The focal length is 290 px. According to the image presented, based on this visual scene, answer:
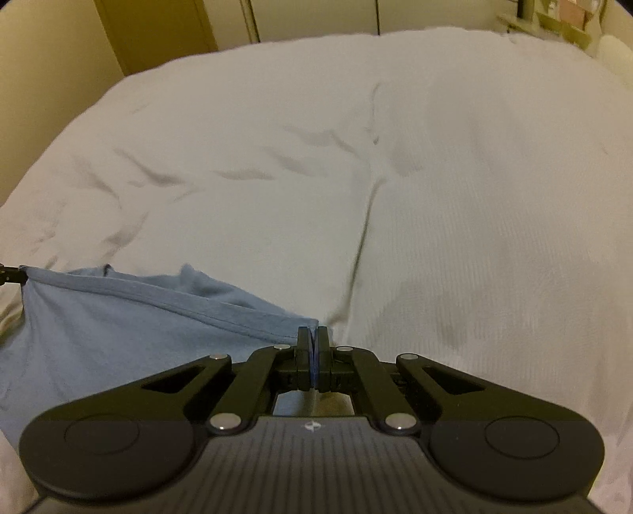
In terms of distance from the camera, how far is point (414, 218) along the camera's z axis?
29.3 cm

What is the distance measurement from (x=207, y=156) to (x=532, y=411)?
0.482 meters

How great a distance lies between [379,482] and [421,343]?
0.205m

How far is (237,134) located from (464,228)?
1.227 feet

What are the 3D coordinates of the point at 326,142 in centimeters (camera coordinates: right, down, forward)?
(2.1, -18.4, 39.8)

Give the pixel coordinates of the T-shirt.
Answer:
(110, 316)

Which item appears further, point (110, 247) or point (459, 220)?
point (110, 247)

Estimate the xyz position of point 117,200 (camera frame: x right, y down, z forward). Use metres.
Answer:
(-0.329, -0.119, 0.414)

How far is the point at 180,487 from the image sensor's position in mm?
36

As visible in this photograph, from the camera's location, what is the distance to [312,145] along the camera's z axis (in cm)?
39.9

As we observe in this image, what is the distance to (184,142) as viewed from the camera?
0.460 meters

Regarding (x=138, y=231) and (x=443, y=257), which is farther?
(x=138, y=231)

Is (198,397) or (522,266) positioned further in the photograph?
(522,266)

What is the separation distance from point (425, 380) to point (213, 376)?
0.200 feet

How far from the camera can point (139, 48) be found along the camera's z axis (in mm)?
1385

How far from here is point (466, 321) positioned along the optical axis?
0.220 metres

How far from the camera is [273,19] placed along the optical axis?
4.374 ft

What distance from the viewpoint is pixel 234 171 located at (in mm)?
396
